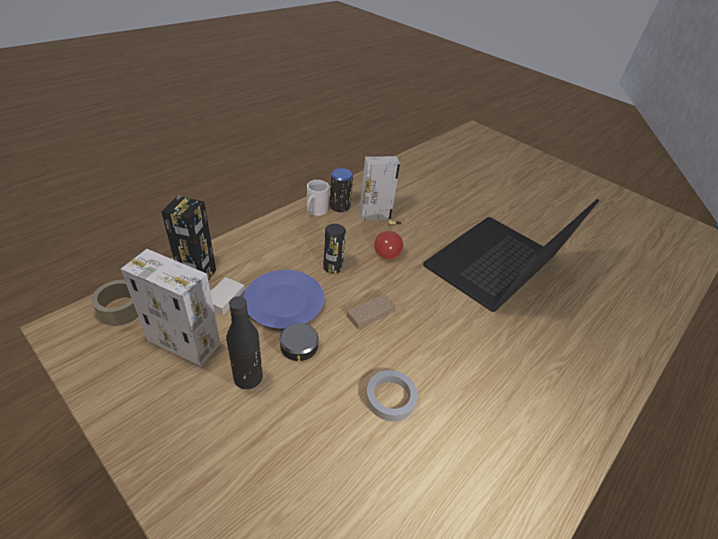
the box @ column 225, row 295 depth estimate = 106.4 cm
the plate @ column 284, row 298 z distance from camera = 110.4 cm
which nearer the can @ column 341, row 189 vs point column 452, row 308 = Point column 452, row 308
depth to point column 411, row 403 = 90.0 cm
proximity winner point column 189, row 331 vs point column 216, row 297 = Point column 189, row 331
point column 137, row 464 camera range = 79.0 cm
